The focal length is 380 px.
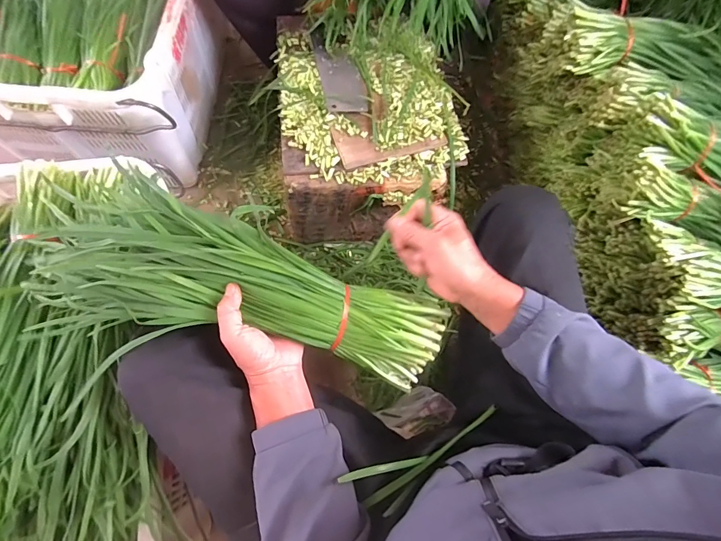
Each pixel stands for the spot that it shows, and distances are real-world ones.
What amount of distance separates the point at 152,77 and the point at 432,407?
2.633ft

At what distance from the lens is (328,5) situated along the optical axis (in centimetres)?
82.2

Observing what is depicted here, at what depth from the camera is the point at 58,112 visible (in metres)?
0.716

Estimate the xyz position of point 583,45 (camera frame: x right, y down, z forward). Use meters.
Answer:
(0.401, -0.405, 0.685)

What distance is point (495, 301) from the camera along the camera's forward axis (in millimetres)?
425

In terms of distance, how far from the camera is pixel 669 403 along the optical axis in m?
0.373

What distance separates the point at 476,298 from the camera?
43.4 centimetres

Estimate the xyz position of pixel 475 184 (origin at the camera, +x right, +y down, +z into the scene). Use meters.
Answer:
(0.330, -0.247, 1.096)

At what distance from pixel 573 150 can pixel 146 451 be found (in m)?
0.918

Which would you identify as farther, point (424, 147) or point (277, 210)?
point (277, 210)

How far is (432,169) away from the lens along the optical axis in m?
0.781

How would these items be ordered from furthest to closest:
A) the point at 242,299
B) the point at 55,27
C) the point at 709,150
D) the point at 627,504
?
the point at 55,27
the point at 709,150
the point at 242,299
the point at 627,504

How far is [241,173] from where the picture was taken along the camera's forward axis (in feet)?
3.496

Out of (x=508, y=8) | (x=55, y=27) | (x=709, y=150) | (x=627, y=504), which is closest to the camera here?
(x=627, y=504)

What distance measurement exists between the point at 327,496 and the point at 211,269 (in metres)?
0.272

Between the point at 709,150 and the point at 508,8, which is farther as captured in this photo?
the point at 508,8

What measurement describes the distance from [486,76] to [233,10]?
0.752m

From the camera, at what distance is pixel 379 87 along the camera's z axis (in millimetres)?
821

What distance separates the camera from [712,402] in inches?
14.41

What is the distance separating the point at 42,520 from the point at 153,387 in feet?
0.669

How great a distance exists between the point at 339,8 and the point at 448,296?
718mm

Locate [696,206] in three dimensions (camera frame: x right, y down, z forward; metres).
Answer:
(0.591, -0.113, 0.671)
